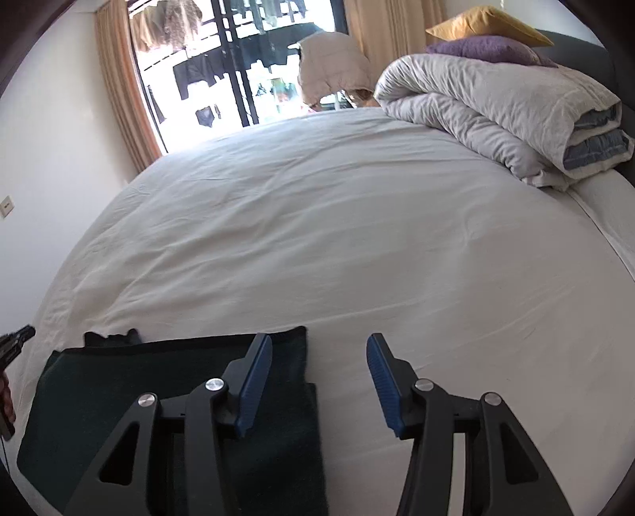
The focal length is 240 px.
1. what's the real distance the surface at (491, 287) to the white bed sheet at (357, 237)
18.4 cm
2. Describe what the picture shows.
A bed with a pale sheet holds a dark folded cloth near black and blue gripper fingers, with a folded duvet and pillows at the far right and clothes hanging by a bright window.
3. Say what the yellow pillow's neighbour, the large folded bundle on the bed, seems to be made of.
It seems to be made of soft, padded fabric.
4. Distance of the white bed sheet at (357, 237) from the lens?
31.7 cm
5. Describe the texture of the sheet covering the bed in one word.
Wrinkled
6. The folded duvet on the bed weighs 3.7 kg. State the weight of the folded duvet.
3.7 kg
